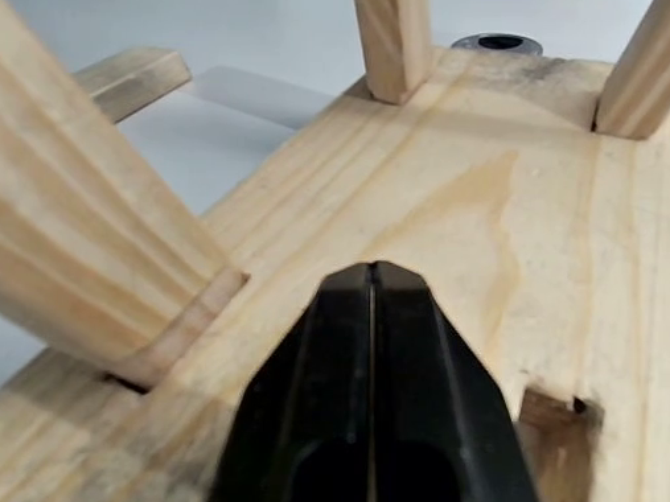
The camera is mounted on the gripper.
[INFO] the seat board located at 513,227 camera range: 4.6 in
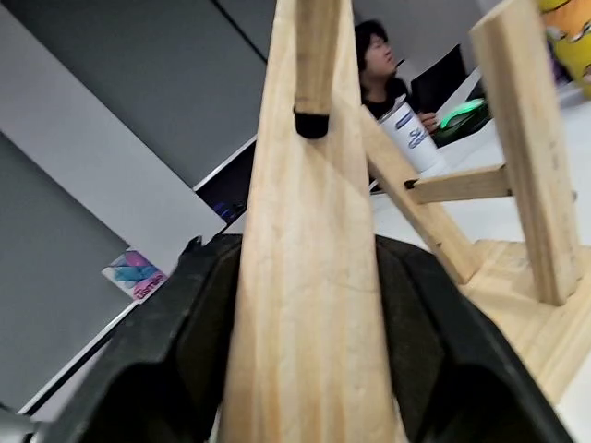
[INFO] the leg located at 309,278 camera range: 3.0 in
